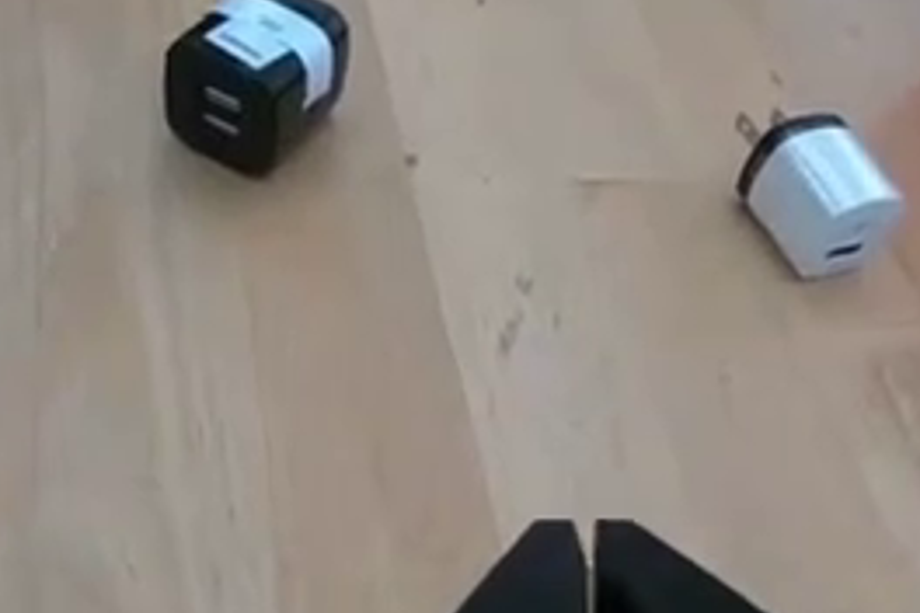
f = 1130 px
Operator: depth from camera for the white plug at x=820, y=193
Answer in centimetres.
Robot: 29.7
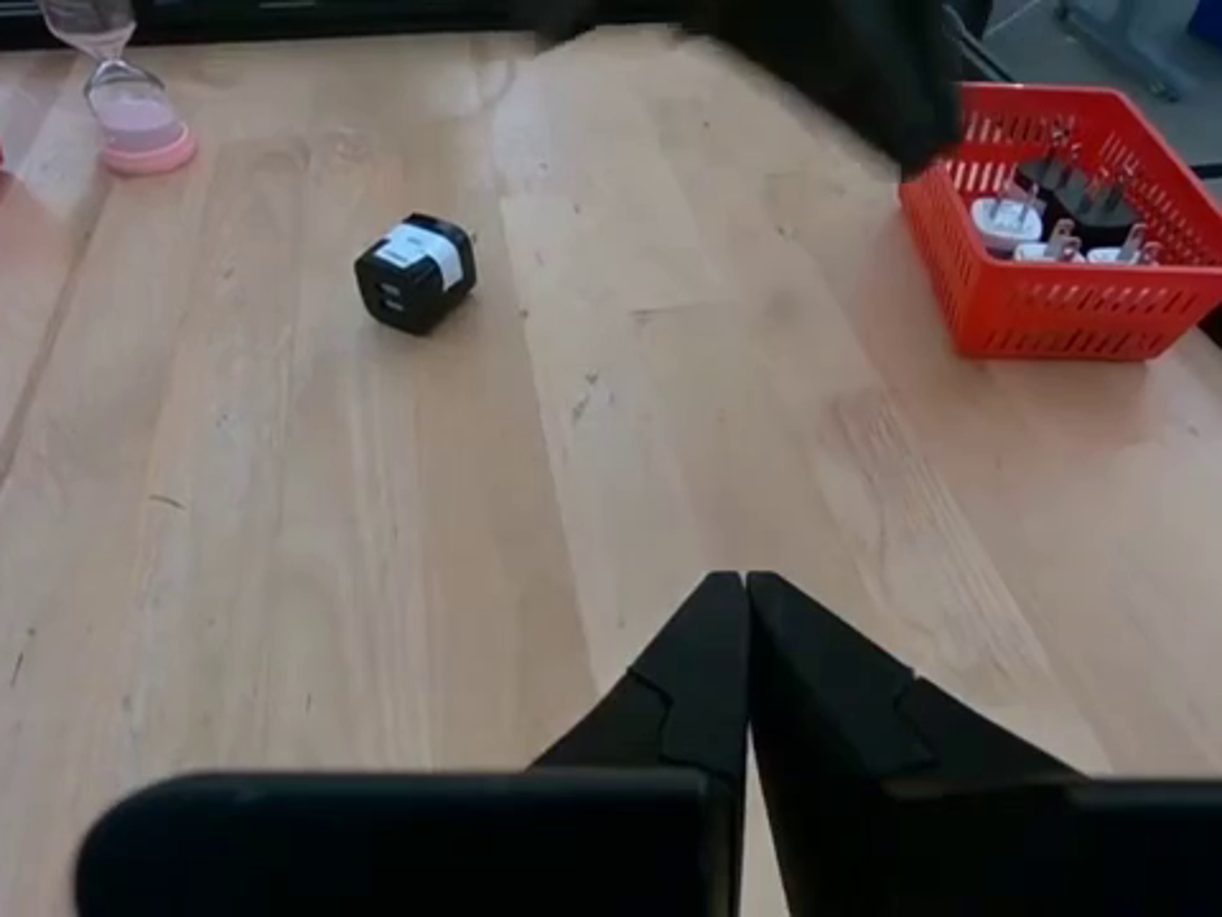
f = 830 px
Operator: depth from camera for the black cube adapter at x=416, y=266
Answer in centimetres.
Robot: 32.4
